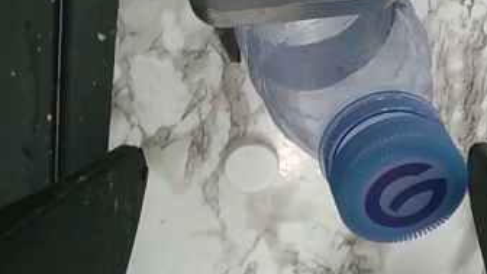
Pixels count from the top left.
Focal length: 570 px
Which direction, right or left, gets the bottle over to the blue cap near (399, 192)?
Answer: Right
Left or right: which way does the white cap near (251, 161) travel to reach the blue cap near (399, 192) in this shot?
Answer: Right
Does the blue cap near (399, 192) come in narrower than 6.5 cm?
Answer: Yes
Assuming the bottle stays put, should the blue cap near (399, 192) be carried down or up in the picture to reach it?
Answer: Up
